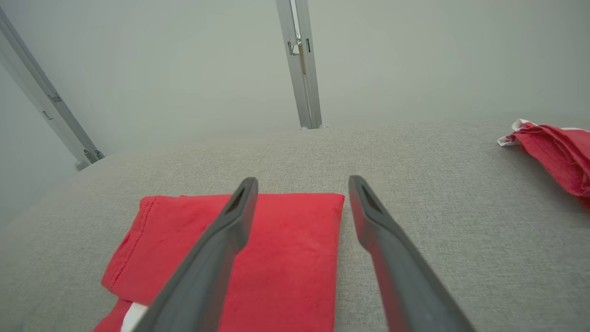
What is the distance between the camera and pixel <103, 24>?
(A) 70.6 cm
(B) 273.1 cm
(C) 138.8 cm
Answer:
A
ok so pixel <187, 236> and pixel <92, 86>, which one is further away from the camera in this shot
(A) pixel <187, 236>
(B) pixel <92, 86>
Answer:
B
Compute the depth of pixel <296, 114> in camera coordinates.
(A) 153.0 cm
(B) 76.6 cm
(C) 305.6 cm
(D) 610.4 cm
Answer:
B
